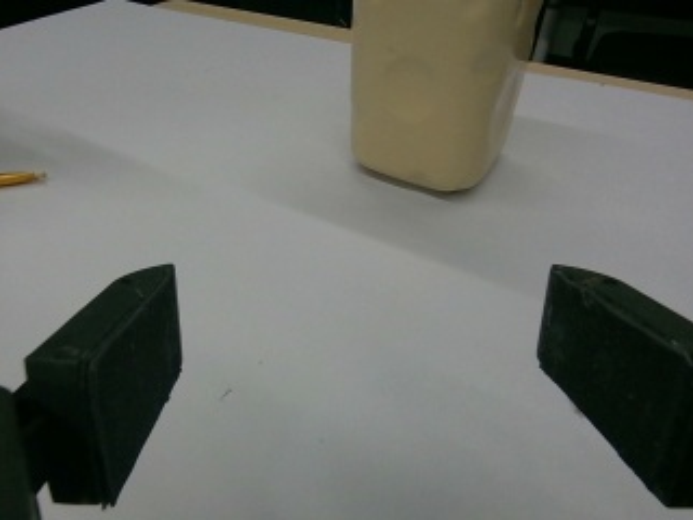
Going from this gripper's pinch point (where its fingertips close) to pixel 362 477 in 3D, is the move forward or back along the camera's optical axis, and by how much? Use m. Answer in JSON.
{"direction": "forward", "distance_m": 0.048}

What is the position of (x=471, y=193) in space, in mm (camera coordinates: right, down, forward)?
(73, -39, 284)

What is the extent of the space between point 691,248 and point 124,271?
0.950 ft

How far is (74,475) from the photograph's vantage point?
6.6cm

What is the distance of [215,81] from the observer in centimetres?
40.9

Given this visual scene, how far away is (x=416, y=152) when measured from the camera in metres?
0.265

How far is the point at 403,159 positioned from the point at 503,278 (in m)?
0.088

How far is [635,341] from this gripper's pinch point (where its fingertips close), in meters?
0.057

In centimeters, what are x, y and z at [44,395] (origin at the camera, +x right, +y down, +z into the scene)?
(-4.2, 1.9, 6.2)

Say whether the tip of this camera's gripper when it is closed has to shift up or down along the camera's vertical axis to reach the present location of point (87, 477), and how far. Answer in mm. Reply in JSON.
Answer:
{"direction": "down", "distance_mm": 25}

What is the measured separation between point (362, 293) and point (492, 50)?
0.127 metres

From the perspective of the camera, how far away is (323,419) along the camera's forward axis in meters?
0.175

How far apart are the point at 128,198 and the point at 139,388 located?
0.230 metres

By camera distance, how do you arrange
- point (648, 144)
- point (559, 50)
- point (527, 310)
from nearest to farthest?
point (527, 310)
point (648, 144)
point (559, 50)

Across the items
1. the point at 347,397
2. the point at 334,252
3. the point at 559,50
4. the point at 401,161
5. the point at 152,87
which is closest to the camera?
the point at 347,397

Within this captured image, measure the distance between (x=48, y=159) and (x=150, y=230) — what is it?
0.122m

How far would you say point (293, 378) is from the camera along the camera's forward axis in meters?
0.188

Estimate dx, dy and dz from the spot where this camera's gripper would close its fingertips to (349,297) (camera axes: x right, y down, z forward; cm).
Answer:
(-0.1, 1.1, 10.8)

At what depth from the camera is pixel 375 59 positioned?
0.242 metres

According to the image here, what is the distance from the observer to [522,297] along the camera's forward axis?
0.223 metres

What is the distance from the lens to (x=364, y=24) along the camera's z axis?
0.235m

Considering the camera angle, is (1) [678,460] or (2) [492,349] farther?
(2) [492,349]

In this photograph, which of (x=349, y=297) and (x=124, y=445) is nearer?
(x=124, y=445)

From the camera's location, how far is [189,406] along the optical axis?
177mm

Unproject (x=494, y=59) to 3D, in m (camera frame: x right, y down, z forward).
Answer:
(0.069, -0.094, 0.225)

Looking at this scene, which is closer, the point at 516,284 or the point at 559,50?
the point at 516,284
